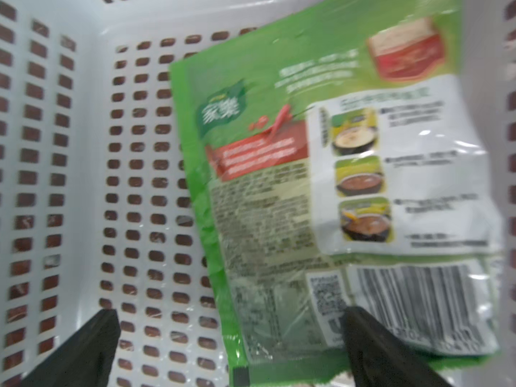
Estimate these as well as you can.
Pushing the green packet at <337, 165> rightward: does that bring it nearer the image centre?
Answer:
No
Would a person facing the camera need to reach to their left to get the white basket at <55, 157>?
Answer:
No
